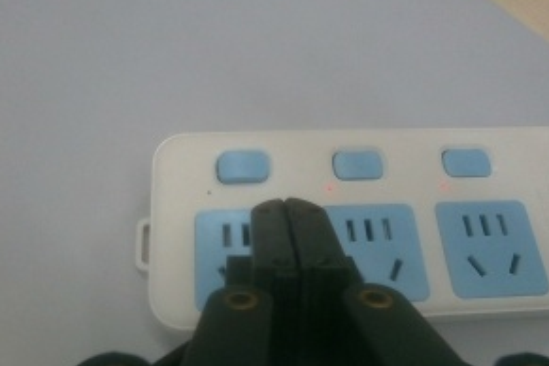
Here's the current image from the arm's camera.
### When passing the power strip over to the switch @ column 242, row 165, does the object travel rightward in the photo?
no

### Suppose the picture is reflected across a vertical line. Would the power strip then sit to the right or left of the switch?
left

